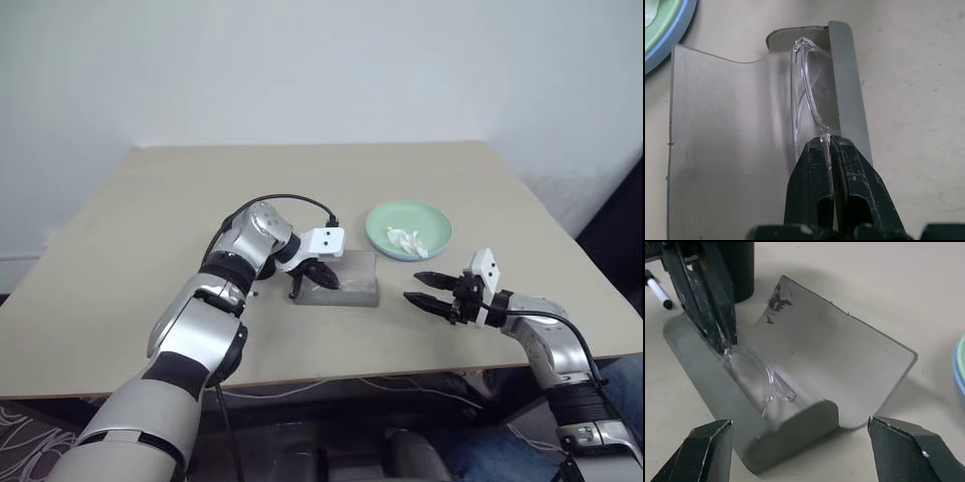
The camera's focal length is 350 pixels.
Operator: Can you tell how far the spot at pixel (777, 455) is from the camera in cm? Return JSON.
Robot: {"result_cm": 17.4}
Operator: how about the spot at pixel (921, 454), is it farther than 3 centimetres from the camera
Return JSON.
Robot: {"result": true}
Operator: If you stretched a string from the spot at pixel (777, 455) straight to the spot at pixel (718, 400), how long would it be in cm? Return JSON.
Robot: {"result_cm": 4.6}
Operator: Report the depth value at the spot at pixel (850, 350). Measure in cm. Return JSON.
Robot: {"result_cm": 23.3}
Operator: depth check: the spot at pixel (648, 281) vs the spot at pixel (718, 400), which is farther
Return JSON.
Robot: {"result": "spot at pixel (648, 281)"}
